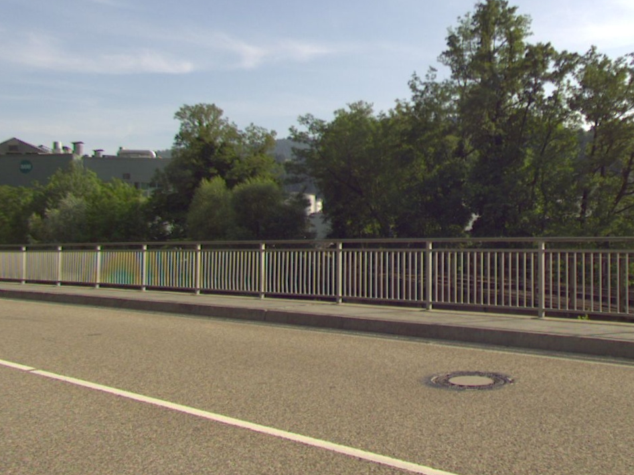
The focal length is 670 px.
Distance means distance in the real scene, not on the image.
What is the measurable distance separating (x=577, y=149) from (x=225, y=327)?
35919 millimetres

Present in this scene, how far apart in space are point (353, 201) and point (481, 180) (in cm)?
1199

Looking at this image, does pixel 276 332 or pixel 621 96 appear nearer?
pixel 276 332

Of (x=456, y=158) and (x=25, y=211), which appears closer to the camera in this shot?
(x=456, y=158)

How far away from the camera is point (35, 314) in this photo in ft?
50.0

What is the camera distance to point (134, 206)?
63.6 m

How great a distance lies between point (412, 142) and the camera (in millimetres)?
44395

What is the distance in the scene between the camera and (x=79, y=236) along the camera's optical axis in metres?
65.4

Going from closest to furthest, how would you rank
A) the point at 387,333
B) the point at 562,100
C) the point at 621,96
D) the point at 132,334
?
the point at 387,333 < the point at 132,334 < the point at 621,96 < the point at 562,100

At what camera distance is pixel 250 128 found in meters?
63.7

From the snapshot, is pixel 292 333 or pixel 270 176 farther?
pixel 270 176

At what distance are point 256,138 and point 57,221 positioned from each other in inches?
775

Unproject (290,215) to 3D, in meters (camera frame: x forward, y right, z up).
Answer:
(50.07, -1.84, 1.57)

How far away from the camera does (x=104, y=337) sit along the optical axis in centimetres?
1143

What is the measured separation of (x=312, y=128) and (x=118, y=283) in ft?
93.6

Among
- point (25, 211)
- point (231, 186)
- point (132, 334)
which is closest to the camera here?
point (132, 334)

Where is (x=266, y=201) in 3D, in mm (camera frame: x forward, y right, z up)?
(51065, -3662, 2649)

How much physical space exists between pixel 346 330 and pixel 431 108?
4224cm

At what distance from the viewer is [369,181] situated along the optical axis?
55648 mm

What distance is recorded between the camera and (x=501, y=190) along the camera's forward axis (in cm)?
3839

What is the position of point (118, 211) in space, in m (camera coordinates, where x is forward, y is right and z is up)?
(68.25, -19.00, 2.52)

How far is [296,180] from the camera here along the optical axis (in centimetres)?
4778

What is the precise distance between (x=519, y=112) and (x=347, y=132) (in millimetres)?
12530
